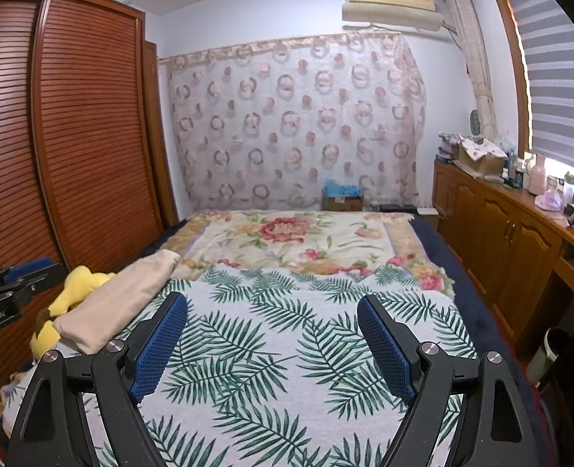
Say the depth of the blanket at <279, 344>. Tell me briefly. Maybe 33 centimetres.
Give the depth of point <240, 13> relative to the camera. Tell me briefly. Depth: 156 centimetres.
Looking at this photo, is point <93, 133> farther from the camera than point <388, 188>? No
